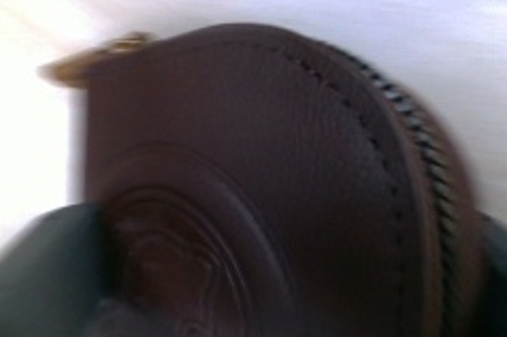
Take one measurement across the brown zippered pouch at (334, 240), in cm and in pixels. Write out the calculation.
True size ≈ 6.5 cm
Edges: (113, 259), (478, 228)
Size in the image = √((478 - 113)² + (259 - 228)²) = 366 px
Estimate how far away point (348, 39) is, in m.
0.10
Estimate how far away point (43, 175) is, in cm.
14.0
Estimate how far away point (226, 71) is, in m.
0.07
